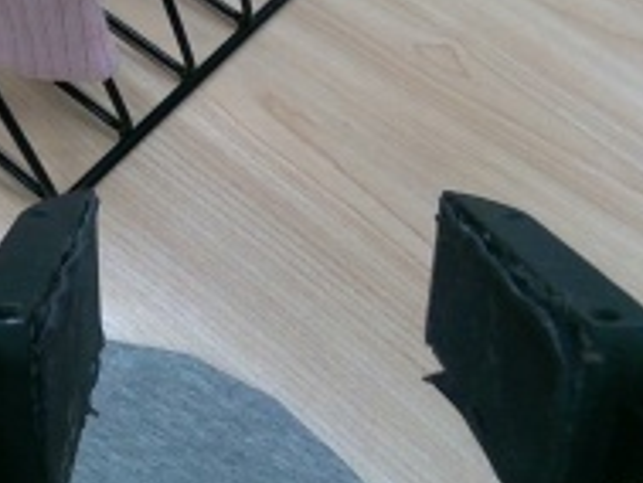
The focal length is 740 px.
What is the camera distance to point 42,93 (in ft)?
0.747

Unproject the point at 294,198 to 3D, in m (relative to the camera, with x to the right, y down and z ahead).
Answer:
(-0.009, -0.014, 0.234)

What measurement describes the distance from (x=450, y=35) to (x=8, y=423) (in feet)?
0.781

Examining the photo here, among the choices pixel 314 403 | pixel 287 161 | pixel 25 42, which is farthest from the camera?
pixel 287 161

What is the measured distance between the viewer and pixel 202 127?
23.6 centimetres

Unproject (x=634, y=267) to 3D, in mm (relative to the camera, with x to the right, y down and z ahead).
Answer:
(97, 7, 252)

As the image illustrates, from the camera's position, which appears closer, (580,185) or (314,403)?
(314,403)

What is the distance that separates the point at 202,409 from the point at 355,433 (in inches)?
1.71

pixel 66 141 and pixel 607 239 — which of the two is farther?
pixel 607 239

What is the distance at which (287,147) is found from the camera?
0.791ft

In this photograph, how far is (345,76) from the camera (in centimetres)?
25.7

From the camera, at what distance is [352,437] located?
0.210m

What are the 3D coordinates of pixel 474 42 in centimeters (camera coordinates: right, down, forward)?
(5.4, -7.2, 27.5)

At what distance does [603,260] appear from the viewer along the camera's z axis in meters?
0.251

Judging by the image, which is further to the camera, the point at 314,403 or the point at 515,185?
the point at 515,185

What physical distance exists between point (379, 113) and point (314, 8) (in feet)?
0.157

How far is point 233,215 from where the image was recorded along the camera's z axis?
0.227 m

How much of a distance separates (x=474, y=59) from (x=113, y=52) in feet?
0.442

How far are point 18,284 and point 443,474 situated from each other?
0.163 meters

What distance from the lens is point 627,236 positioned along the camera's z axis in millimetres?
256

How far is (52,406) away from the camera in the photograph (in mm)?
73

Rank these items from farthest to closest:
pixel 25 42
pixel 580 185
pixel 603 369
pixel 580 185 → pixel 25 42 → pixel 603 369

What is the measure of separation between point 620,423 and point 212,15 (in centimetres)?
21.4
